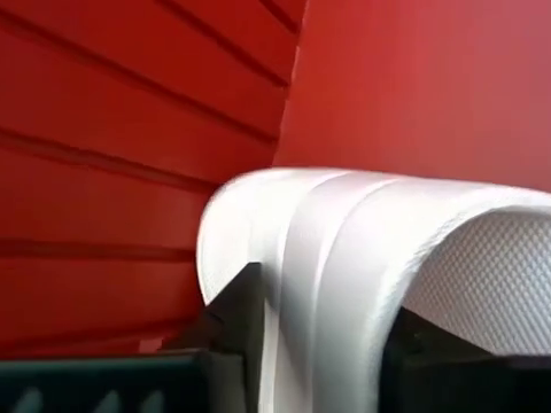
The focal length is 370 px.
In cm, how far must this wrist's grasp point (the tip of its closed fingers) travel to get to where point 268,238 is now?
1.4

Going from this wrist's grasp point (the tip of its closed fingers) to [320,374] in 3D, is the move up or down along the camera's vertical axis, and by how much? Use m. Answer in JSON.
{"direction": "down", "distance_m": 0.019}

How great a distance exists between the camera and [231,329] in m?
0.066

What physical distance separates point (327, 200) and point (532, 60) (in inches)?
3.97

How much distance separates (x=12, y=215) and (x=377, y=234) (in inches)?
4.04

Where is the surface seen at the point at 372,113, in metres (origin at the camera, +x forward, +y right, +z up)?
(0.171, 0.044, 0.042)

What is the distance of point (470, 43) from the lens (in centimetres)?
15.2

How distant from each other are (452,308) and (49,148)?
0.446 feet

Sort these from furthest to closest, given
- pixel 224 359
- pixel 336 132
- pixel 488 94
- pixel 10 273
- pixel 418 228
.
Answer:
pixel 336 132
pixel 488 94
pixel 10 273
pixel 418 228
pixel 224 359

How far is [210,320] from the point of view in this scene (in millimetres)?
69

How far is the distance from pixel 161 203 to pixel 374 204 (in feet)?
0.289

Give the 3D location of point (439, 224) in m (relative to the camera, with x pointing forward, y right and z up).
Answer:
(0.078, 0.033, -0.004)

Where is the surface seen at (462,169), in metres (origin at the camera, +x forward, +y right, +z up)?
(0.149, 0.073, 0.015)

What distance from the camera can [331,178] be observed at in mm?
118

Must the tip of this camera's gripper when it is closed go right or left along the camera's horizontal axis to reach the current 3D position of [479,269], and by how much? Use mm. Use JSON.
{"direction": "right", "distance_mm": 57}

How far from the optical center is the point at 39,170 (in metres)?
0.109

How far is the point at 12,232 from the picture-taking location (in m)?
0.105

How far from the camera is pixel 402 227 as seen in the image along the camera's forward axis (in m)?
0.080

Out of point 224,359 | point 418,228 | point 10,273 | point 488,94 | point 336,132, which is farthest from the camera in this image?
point 336,132

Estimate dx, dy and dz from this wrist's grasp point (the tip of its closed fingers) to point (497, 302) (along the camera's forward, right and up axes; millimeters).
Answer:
(6, 63, -9)

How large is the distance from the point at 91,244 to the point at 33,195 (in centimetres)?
2.5

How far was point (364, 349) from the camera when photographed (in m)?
0.072

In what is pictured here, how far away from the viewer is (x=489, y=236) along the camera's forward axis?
0.113m

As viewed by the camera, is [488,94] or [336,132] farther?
[336,132]

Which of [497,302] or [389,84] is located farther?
[389,84]

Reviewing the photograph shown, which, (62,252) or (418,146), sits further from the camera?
(418,146)
